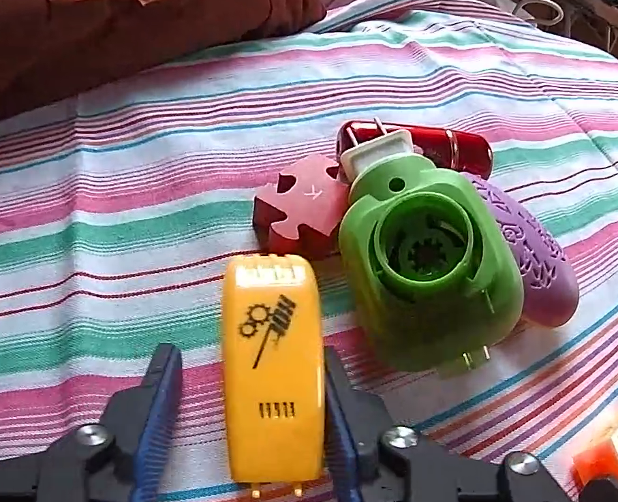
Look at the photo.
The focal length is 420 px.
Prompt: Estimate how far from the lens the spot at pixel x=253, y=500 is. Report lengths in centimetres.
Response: About 10.0 centimetres.

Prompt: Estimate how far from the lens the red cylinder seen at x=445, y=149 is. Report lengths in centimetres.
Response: About 17.1 centimetres.

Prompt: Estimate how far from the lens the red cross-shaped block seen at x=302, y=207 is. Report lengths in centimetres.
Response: About 15.0 centimetres.

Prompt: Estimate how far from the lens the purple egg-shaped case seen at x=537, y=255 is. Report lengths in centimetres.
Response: About 13.8 centimetres.

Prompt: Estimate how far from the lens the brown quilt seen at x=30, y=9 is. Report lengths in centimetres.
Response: About 15.3 centimetres.

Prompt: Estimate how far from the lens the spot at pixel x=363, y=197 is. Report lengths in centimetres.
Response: About 13.2 centimetres.

